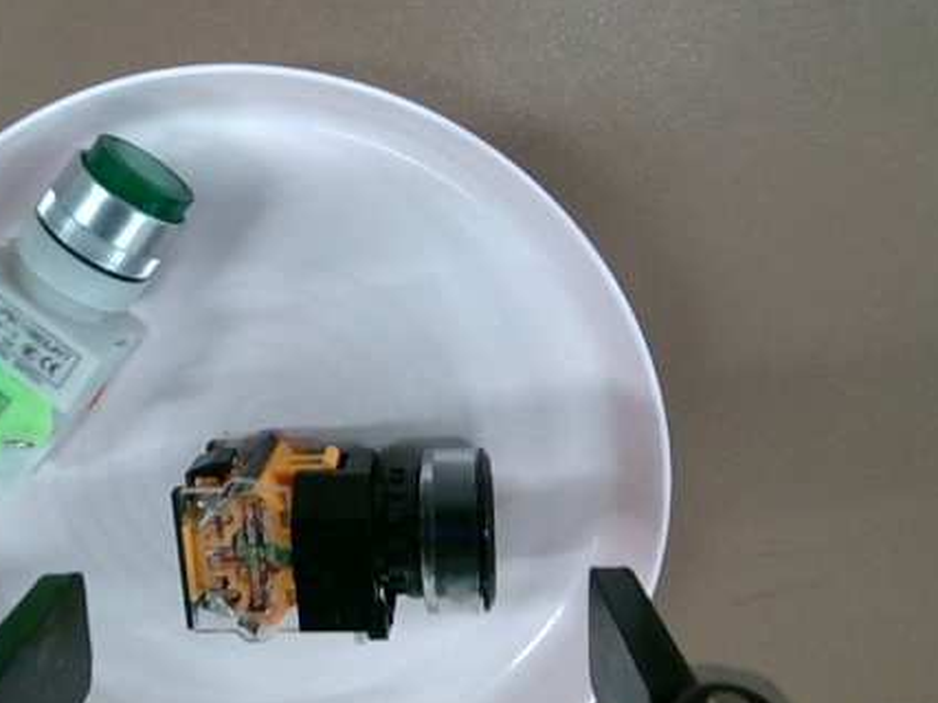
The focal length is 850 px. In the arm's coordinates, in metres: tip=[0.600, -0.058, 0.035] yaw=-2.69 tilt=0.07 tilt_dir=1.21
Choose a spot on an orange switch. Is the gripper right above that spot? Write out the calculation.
Orange switch: at (335, 539)
Where the gripper would land: (343, 556)
Offset right in the image ≈ -0.001 m
Offset up in the image ≈ 0.004 m
Image right, in the arm's axes = (cos(yaw), sin(yaw)) = (cos(-2.69), sin(-2.69)) = (-0.900, -0.436)
Image up, in the arm's axes = (-sin(yaw), cos(yaw)) = (0.436, -0.900)
Move = offset right * image right + offset up * image up = -0.001 * (-0.900, -0.436) + 0.004 * (0.436, -0.900) = (0.003, -0.003) m
New position = tip + move = (0.600, -0.058) + (0.003, -0.003) = (0.603, -0.061) m
Distance to move = sqrt(0.003^2 + (-0.003)^2) = 0.004 m
Lined up (within 0.02 m)? 0.004 < 0.02, so yes
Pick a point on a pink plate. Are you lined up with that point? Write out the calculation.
Pink plate: at (411, 185)
Where the gripper would land: (343, 556)
Offset right in the image ≈ 0.015 m
Offset up in the image ≈ 0.075 m
Image right, in the arm's axes = (cos(yaw), sin(yaw)) = (cos(-2.69), sin(-2.69)) = (-0.900, -0.436)
Image up, in the arm's axes = (-sin(yaw), cos(yaw)) = (0.436, -0.900)
Move = offset right * image right + offset up * image up = 0.015 * (-0.900, -0.436) + 0.075 * (0.436, -0.900) = (0.019, -0.074) m
New position = tip + move = (0.600, -0.058) + (0.019, -0.074) = (0.619, -0.132) m
Distance to move = sqrt(0.019^2 + (-0.074)^2) = 0.076 m
Lined up (within 0.02 m)? 0.076 >= 0.02, so no
